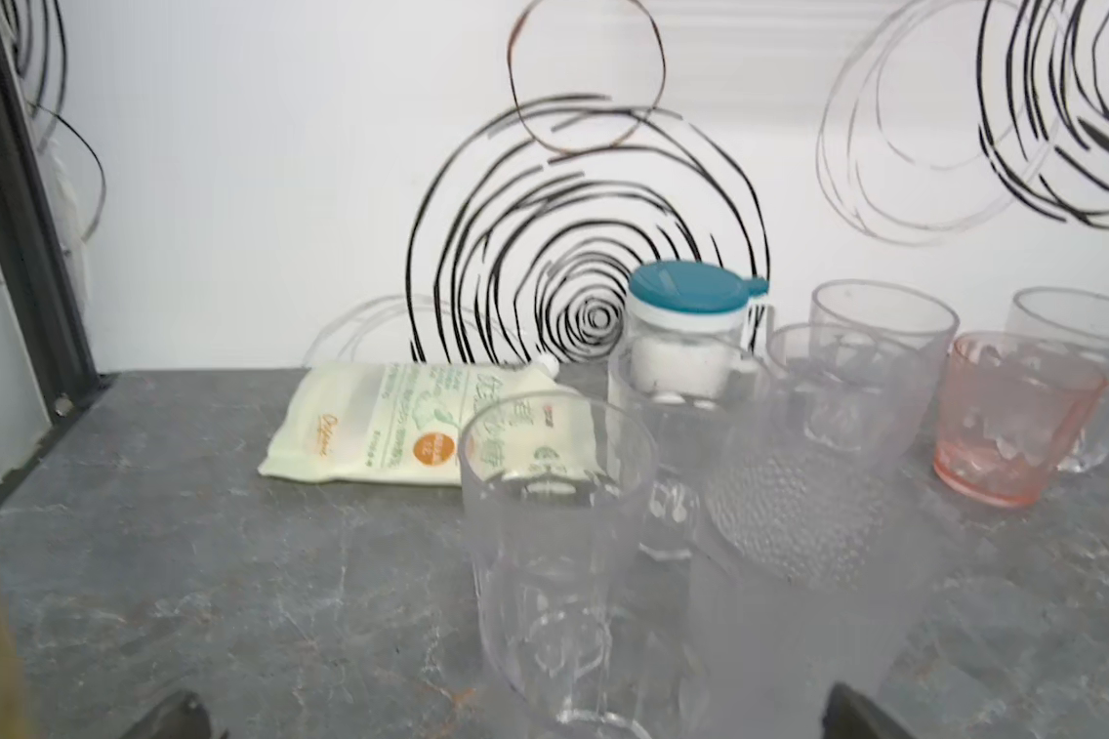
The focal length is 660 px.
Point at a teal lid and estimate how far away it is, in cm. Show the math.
Position in the image: (696, 289)
Edges: (630, 280), (763, 295)
Size in pixels = sqrt((763 - 630)^2 + (295 - 280)^2) = 134 px
Real size ≈ 9.6 cm
Depth = focal length * real size / size in pixels = 660 * 9.6 / 134 = 47.3 cm
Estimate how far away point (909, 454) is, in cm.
43.5
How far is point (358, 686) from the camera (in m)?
0.279
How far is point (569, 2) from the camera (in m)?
0.484
